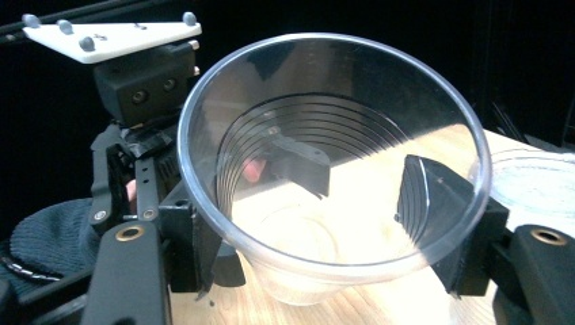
Between the spot at pixel <444, 150> and the spot at pixel <444, 44>, the one lying at greater depth is the spot at pixel <444, 44>.
Of the spot at pixel <320, 44> and the spot at pixel <152, 175>, the camera is closer to the spot at pixel <320, 44>.
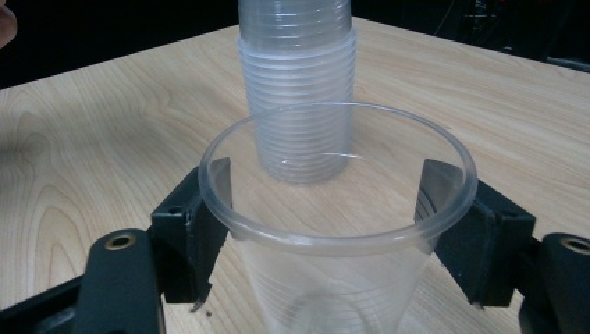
Between the spot at pixel <418, 24> and the spot at pixel <52, 131>, the one lying at greater depth is the spot at pixel <418, 24>.
Of the spot at pixel <334, 82> and the spot at pixel <202, 74>, the camera is closer to the spot at pixel <334, 82>.
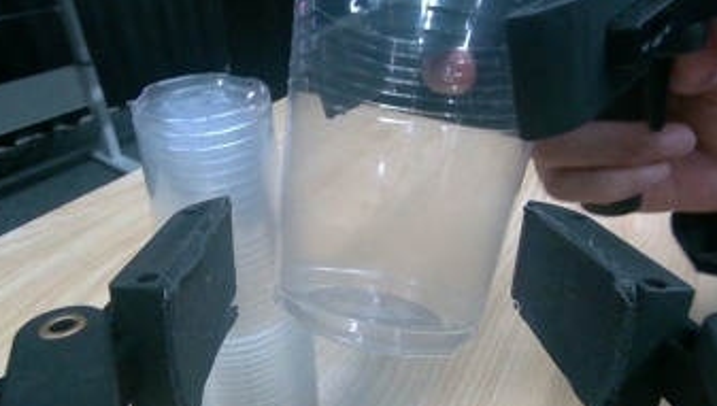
Between the spot at pixel <601, 5> and the spot at pixel <141, 75>, the one lying at greater depth is the spot at pixel <141, 75>.
Of the spot at pixel <135, 228> and the spot at pixel <635, 26>, the camera is closer to the spot at pixel <635, 26>.
